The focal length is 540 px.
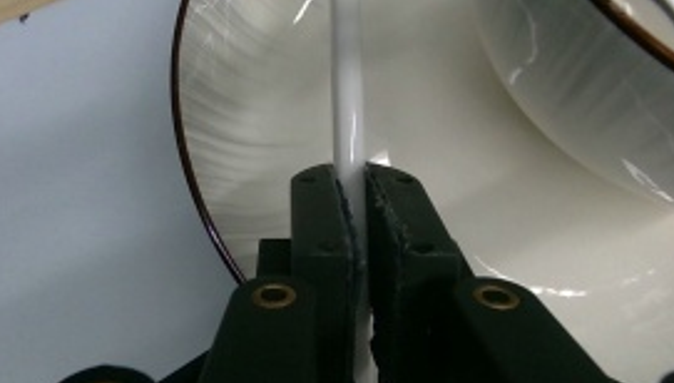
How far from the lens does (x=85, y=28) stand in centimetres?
15.6

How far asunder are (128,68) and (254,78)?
43 millimetres

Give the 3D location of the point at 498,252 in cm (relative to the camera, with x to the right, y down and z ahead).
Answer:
(3.9, 1.5, 13.5)

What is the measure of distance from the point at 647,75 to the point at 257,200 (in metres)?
0.079

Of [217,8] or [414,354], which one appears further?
[217,8]

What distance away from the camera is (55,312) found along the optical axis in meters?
0.129

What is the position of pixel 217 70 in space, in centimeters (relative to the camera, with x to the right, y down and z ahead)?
(-2.9, -2.9, 12.8)

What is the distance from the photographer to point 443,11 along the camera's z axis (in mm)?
158

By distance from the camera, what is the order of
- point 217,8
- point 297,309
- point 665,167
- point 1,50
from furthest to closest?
point 1,50, point 217,8, point 665,167, point 297,309

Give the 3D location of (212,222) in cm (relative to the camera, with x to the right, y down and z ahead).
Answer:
(-2.3, 0.6, 10.0)

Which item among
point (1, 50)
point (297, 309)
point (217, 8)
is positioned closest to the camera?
point (297, 309)

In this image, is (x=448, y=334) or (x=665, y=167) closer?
(x=448, y=334)

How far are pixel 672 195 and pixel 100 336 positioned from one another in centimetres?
12.6

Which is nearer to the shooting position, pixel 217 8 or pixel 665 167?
pixel 665 167

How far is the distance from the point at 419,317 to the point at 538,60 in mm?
51

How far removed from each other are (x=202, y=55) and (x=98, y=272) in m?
0.060

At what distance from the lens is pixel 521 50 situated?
0.100 metres

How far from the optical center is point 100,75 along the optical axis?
15.1cm

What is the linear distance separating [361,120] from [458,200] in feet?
0.143

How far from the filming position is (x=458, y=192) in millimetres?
139

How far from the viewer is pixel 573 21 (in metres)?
0.083

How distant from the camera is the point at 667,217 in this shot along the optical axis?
14.2cm

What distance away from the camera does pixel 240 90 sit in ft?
0.437
